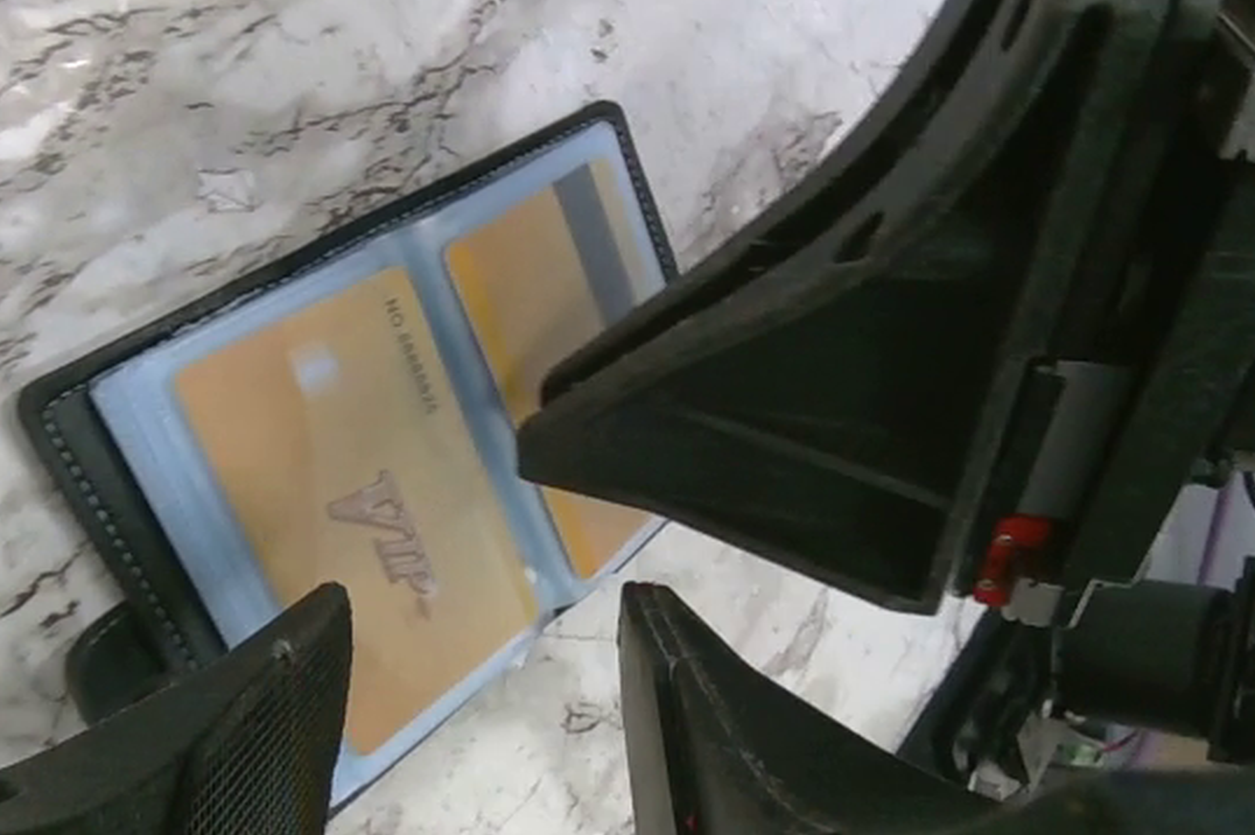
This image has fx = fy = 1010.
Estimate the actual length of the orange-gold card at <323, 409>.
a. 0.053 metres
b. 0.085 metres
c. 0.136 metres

b

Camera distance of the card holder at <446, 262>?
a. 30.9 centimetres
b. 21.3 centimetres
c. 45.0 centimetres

b

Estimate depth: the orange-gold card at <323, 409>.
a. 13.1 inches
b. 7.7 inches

b

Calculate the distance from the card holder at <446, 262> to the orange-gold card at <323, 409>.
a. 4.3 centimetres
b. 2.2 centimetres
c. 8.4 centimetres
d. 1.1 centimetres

a

